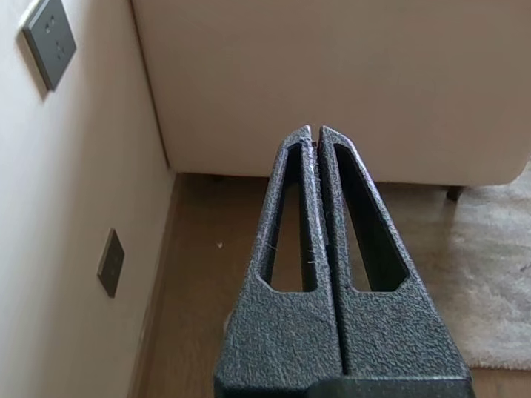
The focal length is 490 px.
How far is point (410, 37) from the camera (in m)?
0.85
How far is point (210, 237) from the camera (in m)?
1.23
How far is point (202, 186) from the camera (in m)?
1.33
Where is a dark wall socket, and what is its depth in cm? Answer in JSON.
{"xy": [113, 256], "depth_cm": 77.5}
